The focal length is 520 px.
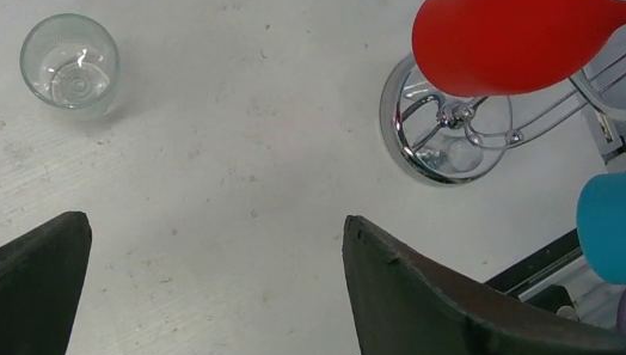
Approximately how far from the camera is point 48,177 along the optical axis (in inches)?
16.88

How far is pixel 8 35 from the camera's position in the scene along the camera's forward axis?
420 mm

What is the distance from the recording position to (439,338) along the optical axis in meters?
0.084

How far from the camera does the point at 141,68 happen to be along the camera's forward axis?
18.18 inches

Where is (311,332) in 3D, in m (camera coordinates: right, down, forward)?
(-0.004, 0.152, 0.514)

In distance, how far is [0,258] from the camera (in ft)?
0.315

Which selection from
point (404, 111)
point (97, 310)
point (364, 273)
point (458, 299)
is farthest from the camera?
point (404, 111)

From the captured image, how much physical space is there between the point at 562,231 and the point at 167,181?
0.444m

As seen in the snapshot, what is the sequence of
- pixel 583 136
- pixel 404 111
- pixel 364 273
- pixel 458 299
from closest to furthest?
pixel 458 299
pixel 364 273
pixel 404 111
pixel 583 136

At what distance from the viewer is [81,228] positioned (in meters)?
0.134

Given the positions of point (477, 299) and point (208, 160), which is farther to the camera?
point (208, 160)

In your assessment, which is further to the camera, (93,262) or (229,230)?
(229,230)

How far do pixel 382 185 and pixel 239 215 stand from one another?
6.05 inches

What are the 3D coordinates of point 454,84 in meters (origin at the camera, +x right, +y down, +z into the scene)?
(0.090, -0.061, 0.352)

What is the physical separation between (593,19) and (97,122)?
375mm

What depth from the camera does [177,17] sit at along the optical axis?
0.476 metres

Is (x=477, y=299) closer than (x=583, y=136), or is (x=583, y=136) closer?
(x=477, y=299)

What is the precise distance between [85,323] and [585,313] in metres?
0.543

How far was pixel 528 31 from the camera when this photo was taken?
0.956 ft

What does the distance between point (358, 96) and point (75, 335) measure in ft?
1.167

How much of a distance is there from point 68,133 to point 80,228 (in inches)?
13.56

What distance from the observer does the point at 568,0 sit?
0.915 ft

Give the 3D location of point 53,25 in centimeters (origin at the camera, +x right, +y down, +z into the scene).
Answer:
(-18.4, -10.8, 33.9)
